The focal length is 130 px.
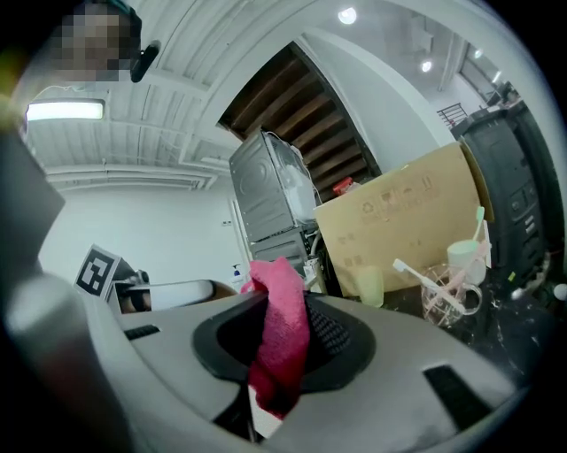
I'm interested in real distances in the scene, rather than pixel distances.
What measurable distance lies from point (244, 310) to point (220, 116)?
1.872 meters

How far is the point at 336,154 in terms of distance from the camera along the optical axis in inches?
70.79

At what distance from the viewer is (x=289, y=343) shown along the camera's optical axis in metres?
0.069

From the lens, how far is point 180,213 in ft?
6.247

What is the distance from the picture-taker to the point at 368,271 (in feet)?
1.018

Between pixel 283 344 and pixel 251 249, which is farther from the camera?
pixel 251 249

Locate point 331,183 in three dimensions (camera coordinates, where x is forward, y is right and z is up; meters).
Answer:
(2.174, 0.814, 0.682)

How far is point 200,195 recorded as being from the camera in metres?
2.271

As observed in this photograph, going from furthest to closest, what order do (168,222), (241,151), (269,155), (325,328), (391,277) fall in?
(168,222), (241,151), (269,155), (391,277), (325,328)

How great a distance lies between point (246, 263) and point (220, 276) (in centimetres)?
59.2

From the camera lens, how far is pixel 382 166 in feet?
5.049

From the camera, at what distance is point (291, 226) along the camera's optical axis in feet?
2.663

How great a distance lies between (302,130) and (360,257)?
179.3cm

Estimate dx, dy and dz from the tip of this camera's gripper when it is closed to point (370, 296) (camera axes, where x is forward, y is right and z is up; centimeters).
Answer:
(17.7, 22.9, -13.7)

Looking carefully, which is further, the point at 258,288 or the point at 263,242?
the point at 263,242

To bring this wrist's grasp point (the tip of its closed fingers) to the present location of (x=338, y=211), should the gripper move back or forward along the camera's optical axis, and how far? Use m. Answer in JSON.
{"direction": "forward", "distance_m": 0.287}

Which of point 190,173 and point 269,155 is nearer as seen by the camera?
point 269,155

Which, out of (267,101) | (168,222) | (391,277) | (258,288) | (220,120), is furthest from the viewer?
(168,222)

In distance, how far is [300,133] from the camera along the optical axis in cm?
159.6

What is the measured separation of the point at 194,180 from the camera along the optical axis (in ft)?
6.648

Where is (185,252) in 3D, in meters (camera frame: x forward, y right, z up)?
(1.787, -1.542, -0.460)

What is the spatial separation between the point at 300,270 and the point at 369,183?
0.628m

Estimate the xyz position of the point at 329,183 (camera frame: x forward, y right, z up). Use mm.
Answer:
(2186, 769, 684)

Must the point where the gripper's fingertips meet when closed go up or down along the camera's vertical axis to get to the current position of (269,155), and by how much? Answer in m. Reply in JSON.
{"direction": "up", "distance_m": 0.527}

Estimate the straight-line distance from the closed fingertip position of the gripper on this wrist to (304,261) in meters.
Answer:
0.698

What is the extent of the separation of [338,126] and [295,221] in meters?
1.507

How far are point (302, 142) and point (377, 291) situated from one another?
6.036 ft
